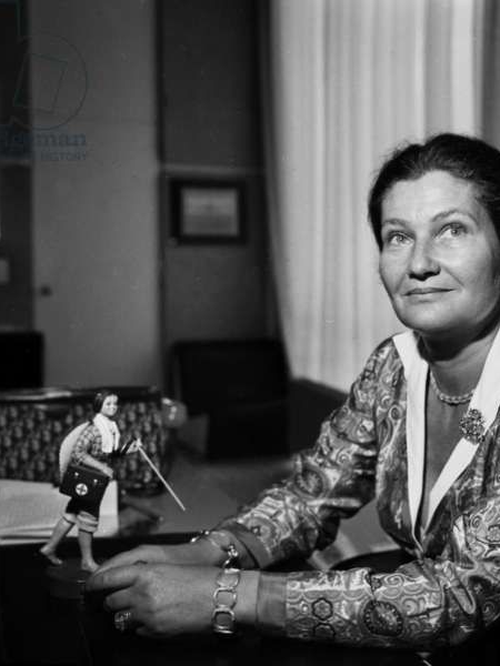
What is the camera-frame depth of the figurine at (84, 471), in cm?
116.3
